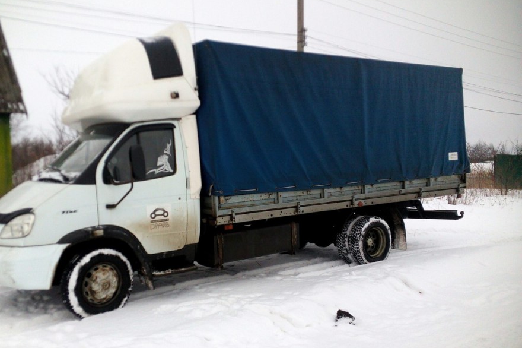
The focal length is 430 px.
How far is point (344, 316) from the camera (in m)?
5.04
